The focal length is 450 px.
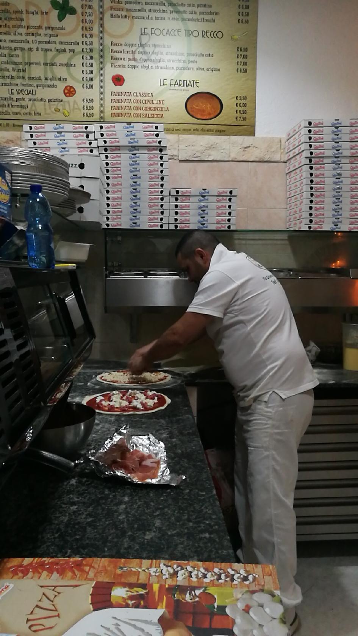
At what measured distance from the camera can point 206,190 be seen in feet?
8.61

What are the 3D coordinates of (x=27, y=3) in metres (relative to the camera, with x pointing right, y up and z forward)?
(-0.96, 1.98, 2.83)

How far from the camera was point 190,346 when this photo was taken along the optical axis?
303cm

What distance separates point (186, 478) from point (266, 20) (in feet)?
9.90

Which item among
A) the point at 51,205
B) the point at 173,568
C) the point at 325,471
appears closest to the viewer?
the point at 173,568

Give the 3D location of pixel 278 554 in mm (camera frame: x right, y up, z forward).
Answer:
(433, -1031, 1956)

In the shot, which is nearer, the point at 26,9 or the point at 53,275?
the point at 53,275

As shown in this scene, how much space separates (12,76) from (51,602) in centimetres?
307

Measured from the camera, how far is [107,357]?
3.03 meters

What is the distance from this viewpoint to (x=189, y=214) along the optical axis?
8.70 ft

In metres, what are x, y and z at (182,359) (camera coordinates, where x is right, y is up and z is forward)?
(0.02, -0.28, 3.01)

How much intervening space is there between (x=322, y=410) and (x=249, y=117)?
1.97 metres

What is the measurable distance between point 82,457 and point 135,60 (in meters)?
2.59

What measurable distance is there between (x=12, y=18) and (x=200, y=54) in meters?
1.20

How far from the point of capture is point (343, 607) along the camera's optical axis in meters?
2.11

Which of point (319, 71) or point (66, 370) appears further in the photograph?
point (319, 71)

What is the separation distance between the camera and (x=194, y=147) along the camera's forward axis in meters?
2.98

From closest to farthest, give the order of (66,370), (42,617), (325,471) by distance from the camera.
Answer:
(42,617)
(66,370)
(325,471)

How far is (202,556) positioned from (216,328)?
129cm

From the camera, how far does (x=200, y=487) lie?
3.98ft

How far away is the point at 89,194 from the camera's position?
7.47ft

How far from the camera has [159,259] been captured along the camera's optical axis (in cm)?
286

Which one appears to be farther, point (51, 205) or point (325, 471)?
point (325, 471)
